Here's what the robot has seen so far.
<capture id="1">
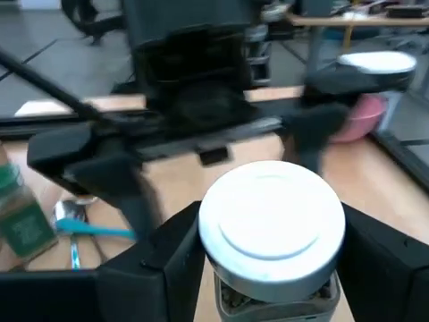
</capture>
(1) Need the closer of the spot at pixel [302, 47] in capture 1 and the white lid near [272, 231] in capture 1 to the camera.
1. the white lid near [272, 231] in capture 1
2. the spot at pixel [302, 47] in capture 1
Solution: 1.
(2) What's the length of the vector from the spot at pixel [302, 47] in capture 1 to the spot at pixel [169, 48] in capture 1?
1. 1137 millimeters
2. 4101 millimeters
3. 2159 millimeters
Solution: 2.
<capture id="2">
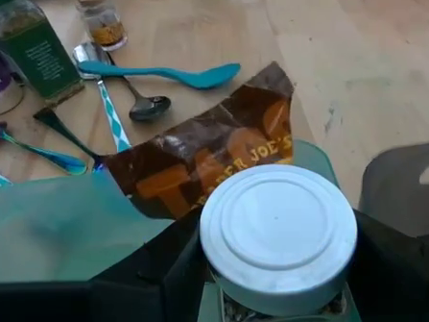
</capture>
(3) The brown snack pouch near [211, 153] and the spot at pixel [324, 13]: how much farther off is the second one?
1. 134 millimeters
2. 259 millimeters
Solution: 2.
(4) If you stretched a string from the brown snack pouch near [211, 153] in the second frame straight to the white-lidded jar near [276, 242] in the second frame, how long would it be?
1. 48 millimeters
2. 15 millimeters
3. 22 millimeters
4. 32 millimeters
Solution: 1.
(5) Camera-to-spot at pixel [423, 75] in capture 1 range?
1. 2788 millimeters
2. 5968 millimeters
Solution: 1.
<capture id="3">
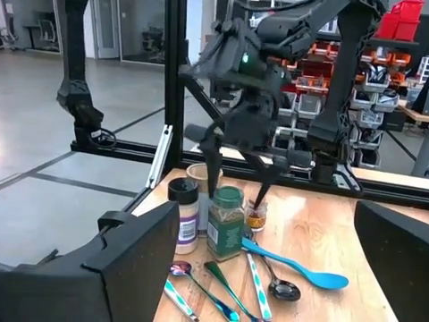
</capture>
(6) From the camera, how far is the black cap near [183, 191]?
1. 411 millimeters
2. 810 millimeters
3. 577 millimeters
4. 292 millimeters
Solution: 1.
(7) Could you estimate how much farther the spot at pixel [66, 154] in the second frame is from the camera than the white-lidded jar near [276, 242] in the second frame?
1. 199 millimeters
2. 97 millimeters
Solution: 1.
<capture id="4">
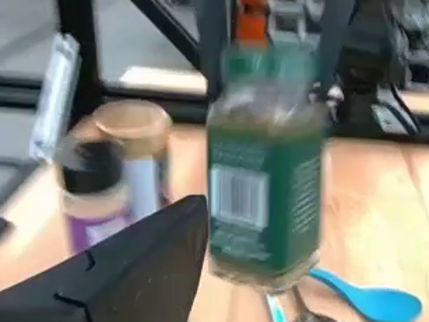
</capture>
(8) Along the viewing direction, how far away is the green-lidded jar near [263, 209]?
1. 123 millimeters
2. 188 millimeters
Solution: 2.
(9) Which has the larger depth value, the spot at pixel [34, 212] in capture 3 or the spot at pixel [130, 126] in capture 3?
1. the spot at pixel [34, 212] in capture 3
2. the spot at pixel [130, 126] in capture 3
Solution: 2.
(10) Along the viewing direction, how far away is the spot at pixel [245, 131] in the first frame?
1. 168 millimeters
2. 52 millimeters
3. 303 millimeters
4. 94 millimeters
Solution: 1.
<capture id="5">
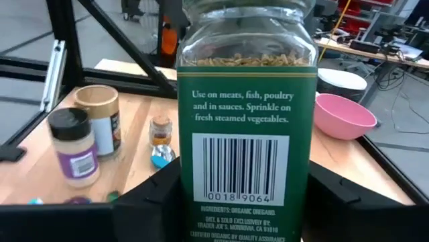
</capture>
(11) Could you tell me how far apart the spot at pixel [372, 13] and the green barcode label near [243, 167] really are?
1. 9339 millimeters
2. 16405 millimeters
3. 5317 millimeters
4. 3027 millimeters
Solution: 3.
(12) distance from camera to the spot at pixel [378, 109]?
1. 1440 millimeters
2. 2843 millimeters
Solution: 2.
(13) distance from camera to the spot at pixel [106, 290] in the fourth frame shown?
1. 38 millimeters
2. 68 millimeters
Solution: 2.
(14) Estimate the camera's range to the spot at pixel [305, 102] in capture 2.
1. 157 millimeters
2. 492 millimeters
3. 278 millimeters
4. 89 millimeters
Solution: 3.
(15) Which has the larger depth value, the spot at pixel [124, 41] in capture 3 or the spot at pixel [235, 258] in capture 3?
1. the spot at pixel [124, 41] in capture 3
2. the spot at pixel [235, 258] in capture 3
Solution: 1.
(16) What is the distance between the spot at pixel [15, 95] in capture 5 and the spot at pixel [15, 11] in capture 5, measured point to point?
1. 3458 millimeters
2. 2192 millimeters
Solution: 2.
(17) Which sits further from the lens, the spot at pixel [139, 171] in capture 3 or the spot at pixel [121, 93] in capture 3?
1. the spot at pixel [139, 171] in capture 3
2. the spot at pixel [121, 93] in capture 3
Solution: 2.
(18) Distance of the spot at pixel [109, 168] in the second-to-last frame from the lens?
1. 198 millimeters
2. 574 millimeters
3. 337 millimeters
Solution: 3.
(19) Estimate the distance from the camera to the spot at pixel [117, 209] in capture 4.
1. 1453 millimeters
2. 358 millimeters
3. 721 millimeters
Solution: 2.
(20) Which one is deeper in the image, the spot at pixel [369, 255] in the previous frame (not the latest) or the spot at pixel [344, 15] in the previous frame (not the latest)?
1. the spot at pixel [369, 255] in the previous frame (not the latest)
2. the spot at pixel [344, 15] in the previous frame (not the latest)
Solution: 1.
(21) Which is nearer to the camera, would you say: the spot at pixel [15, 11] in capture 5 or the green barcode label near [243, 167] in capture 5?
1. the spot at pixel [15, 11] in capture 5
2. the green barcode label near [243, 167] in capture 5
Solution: 2.
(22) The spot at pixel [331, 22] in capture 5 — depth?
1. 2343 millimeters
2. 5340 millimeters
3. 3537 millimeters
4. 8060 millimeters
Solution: 1.
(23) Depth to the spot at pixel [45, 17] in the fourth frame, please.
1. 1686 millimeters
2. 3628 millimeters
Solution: 2.
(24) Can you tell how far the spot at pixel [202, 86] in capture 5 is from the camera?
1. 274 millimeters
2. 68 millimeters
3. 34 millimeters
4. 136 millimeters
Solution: 2.
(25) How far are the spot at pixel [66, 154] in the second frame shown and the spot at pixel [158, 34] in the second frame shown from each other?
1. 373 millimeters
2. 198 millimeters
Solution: 2.
